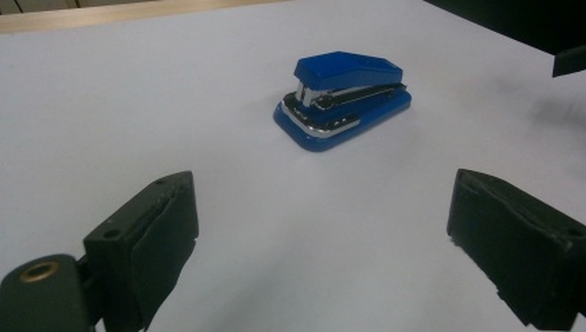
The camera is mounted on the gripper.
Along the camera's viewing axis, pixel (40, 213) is 159mm out.
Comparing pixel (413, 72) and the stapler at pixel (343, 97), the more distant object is pixel (413, 72).
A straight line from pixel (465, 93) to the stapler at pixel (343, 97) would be 181mm long.
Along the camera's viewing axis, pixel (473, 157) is 254mm out.
